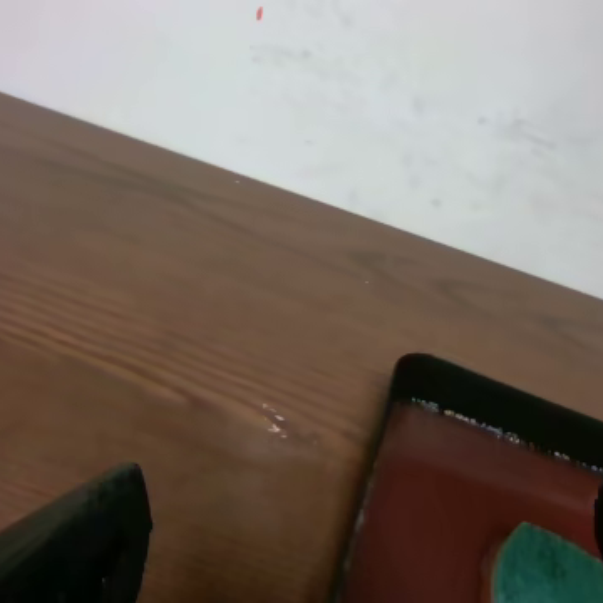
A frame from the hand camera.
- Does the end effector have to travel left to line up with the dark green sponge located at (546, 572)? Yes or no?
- No
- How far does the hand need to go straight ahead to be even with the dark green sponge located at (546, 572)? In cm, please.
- 10.2 cm
